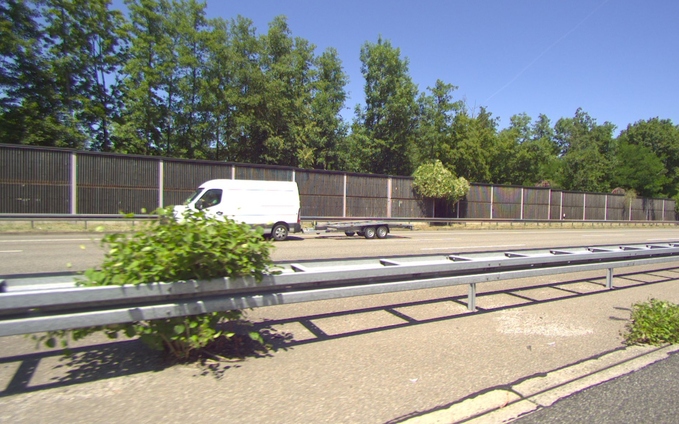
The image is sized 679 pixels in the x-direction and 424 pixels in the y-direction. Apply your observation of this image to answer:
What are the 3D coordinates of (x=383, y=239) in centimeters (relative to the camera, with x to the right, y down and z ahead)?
(193, 114, 1642)

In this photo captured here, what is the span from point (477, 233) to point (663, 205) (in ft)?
164

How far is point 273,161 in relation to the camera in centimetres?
2643

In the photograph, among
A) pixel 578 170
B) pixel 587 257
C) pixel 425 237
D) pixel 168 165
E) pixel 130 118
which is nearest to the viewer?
pixel 587 257

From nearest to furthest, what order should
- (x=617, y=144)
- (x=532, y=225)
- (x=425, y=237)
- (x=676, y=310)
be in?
(x=676, y=310) < (x=425, y=237) < (x=532, y=225) < (x=617, y=144)

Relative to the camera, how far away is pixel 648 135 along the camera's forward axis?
55.0 metres

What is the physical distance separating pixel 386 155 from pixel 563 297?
2568 centimetres

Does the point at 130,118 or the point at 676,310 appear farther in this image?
the point at 130,118

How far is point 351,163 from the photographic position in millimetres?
31530

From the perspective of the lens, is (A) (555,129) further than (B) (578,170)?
Yes

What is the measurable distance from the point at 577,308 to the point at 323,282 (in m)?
4.26

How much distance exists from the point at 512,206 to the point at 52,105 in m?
36.8

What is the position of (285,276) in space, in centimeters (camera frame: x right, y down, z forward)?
(-52, 60, 368)

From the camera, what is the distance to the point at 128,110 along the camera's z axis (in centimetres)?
2509

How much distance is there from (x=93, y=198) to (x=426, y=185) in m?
21.8

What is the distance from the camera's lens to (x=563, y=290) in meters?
6.81

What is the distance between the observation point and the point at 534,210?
3784cm

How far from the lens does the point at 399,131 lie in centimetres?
3232

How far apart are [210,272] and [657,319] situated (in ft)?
17.2

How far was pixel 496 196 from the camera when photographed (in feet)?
117

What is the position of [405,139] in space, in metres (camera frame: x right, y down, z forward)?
(6.38, -6.63, 36.03)

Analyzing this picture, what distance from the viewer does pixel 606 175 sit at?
52.9m

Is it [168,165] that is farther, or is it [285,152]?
[285,152]
